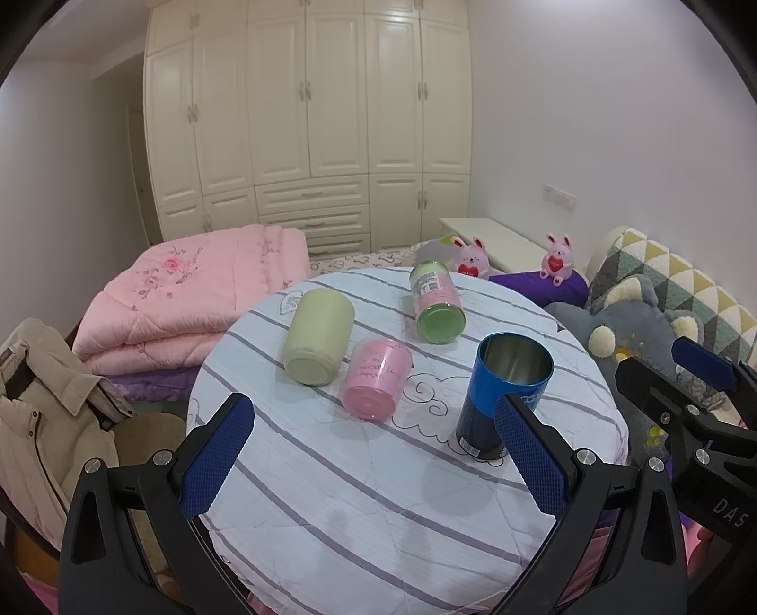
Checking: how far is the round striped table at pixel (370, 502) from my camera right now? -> 8.3 in
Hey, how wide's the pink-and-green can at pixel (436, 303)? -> 2.4 in
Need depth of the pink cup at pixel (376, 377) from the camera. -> 10.7 in
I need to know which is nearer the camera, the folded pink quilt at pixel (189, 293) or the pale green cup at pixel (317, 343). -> The pale green cup
